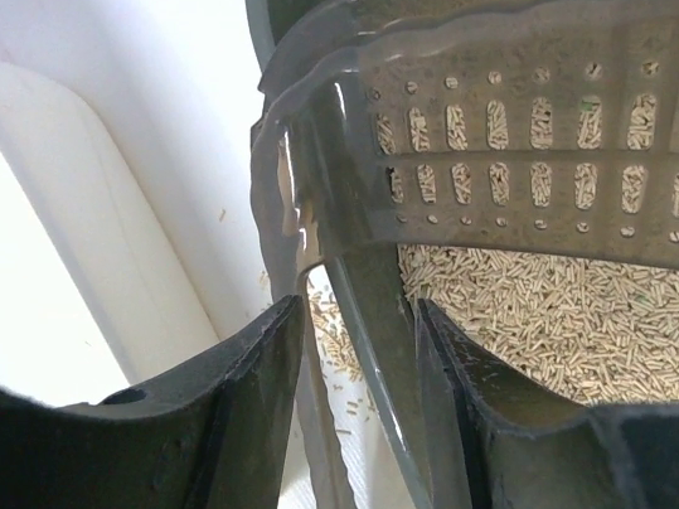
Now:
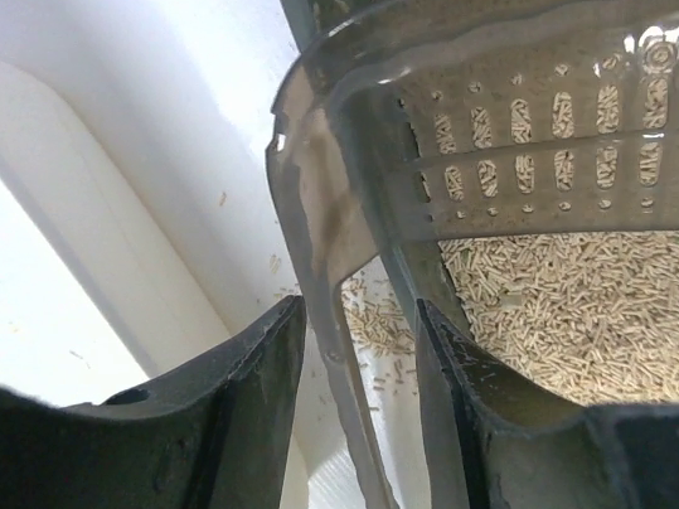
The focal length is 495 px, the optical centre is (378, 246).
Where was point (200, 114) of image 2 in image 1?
[208, 136]
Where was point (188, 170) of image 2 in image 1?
[195, 186]
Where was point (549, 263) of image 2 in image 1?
[509, 307]
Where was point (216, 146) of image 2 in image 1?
[219, 167]
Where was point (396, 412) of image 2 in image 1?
[368, 438]
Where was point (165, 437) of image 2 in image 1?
on the gripper
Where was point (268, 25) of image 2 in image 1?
hidden
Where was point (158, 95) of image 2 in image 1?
[174, 117]
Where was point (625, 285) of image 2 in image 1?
[583, 337]
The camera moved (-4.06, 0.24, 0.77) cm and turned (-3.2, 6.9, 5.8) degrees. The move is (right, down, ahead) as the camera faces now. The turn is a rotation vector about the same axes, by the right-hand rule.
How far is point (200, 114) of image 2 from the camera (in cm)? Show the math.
In image 1: (208, 136)
Lens distortion: small
Without the rotation = (208, 136) rotated by (3.2, -6.9, -5.8) degrees = (123, 122)
Disparity in x = 123 − 200 = -77 px
Pixels from centre = 123 − 378 = -255 px
Depth = (focal length × move right − pixels from centre × move ahead) / disparity = (495 × (-4.06) − (-255) × 0.77) / (-77) = (-2009.7 − (-196.35)) / (-77) = -1813.35 / (-77) = 23.5 cm
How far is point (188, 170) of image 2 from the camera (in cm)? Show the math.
In image 1: (195, 186)
Lens distortion: small
Without the rotation = (195, 186) rotated by (3.2, -6.9, -5.8) degrees = (115, 177)
Disparity in x = 115 − 188 = -73 px
Pixels from centre = 115 − 378 = -263 px
Depth = (focal length × move right − pixels from centre × move ahead) / disparity = (495 × (-4.06) − (-263) × 0.77) / (-73) = (-2009.7 − (-202.51)) / (-73) = -1807.19 / (-73) = 24.8 cm
